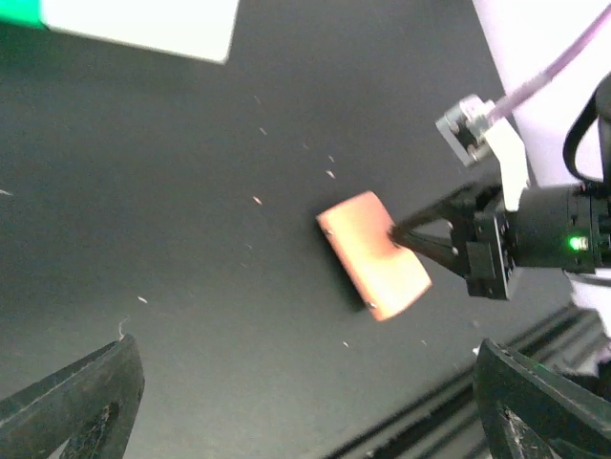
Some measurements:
Prompt: I'd like the distance from the camera to the spot at (x=380, y=134).
Response: Around 0.432 m.

Prompt: How far does the spot at (x=474, y=110) lie from the point of view of this shot?
Response: Around 0.237 m.

Prompt: From the camera's point of view, is the spot at (x=392, y=118) more than 0.2 m away?
Response: Yes.

Prompt: farther from camera: the spot at (x=152, y=317) or the spot at (x=241, y=181)?
Response: The spot at (x=241, y=181).

Prompt: Estimate how far from the lens the spot at (x=171, y=40) is.
Response: Around 0.276 m.

Prompt: Please determine how far apart the spot at (x=474, y=110) and the spot at (x=241, y=181) are.
Response: Around 0.178 m.

